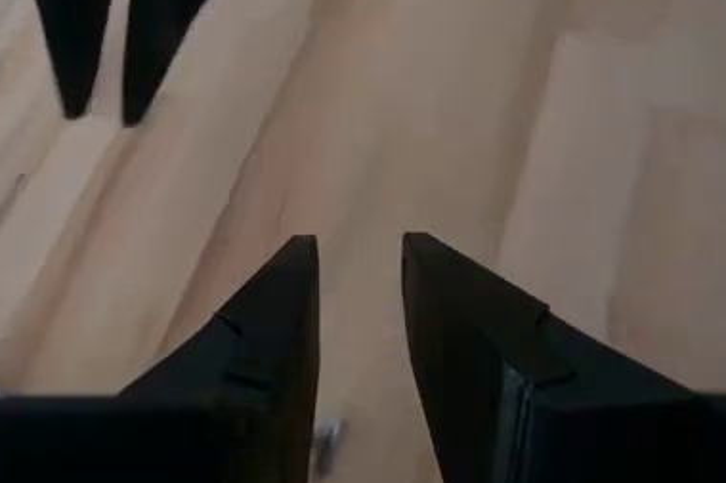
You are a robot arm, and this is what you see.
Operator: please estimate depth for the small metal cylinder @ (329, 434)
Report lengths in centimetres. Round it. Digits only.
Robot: 25
